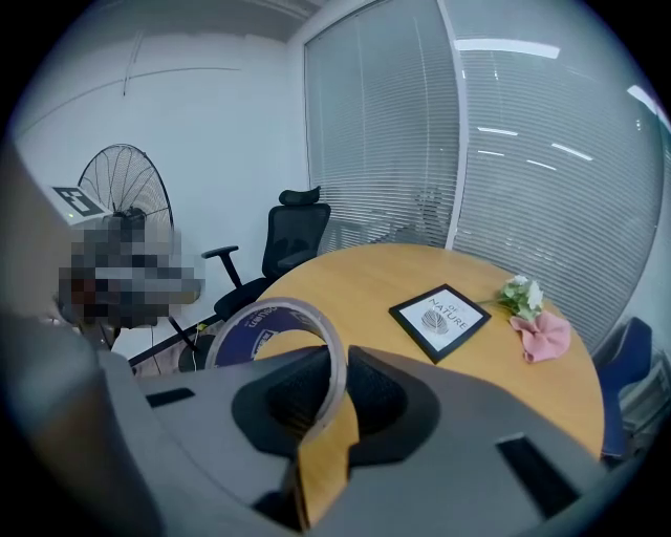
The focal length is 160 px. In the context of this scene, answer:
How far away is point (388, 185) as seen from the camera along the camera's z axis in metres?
0.79

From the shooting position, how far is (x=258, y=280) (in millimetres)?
1054

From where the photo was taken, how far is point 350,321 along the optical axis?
1.087 ft

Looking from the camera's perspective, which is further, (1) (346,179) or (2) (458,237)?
(1) (346,179)

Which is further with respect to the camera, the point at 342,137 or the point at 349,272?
the point at 342,137

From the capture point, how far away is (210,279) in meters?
1.06

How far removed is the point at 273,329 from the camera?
12.6 centimetres

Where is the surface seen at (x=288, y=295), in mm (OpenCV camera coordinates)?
(-137, 68, 417)

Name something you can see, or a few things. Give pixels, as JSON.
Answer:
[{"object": "ring", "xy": [244, 327]}]

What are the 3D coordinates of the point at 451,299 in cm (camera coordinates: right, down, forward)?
(27.7, 7.2, 34.2)

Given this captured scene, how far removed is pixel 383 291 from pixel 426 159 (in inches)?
26.56

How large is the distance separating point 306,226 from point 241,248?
1.962 ft

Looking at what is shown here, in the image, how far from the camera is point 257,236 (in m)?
1.22

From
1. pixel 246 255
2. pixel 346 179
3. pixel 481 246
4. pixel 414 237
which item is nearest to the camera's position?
pixel 481 246

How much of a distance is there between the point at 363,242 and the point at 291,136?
1070 millimetres

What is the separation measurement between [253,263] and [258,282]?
1.116ft

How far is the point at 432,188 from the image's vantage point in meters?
0.65

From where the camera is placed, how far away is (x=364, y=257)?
0.61 m
